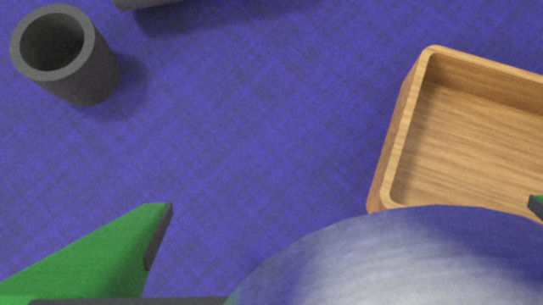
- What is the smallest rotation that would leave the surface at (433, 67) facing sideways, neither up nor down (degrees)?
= 0
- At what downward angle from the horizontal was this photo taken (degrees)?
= 75
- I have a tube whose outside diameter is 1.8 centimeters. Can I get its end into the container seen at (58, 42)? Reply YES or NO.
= YES
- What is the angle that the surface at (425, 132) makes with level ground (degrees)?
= 0
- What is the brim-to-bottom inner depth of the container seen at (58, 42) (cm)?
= 2.8
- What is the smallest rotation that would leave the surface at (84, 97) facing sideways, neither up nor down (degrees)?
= 5
